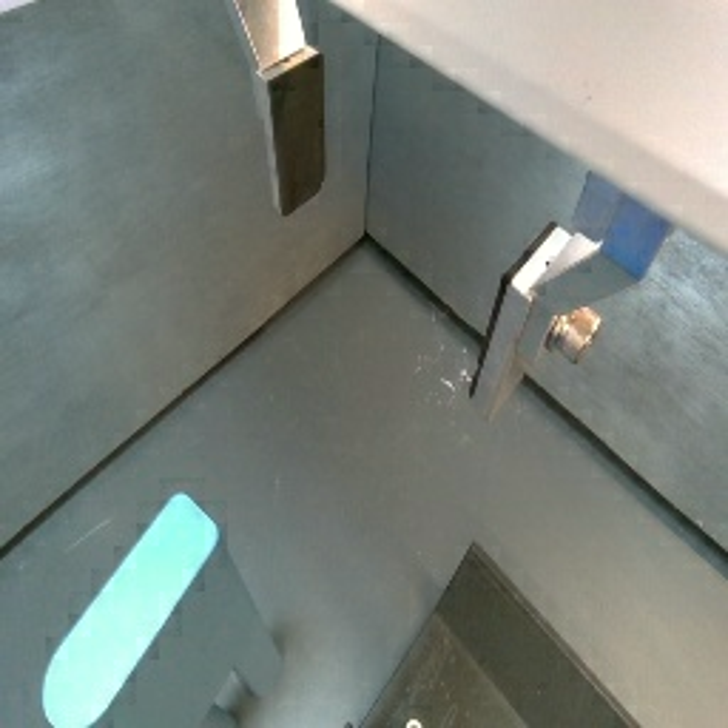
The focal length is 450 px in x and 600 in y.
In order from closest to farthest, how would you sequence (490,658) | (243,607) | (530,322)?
(530,322)
(243,607)
(490,658)

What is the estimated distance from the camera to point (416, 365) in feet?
1.155

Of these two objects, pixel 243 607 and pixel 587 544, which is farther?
pixel 587 544

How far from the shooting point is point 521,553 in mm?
284

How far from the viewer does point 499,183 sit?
1.142 feet

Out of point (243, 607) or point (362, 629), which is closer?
point (243, 607)

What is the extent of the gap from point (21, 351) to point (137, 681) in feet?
0.758

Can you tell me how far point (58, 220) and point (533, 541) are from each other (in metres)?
0.346

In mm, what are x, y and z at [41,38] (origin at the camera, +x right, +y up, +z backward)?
(-199, 156, -280)

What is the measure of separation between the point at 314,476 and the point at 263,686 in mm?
104

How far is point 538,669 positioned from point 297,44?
0.242m

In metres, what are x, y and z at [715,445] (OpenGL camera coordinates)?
(0.227, -0.037, -0.278)

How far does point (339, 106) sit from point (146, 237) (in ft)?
0.610

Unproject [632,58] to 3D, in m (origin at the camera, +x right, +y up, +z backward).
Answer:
(0.038, 0.032, -0.060)

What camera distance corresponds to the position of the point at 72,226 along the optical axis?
0.291 metres

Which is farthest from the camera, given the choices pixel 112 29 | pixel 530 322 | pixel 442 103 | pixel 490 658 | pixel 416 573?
pixel 442 103

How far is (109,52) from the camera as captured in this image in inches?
11.76

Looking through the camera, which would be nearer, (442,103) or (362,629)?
(362,629)

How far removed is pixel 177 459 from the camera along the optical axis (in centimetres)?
31.5

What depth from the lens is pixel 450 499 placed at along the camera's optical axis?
0.301 m

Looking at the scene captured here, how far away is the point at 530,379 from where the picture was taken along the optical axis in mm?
345

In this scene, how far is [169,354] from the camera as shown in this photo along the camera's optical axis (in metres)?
0.325

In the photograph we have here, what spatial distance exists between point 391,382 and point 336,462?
0.066m
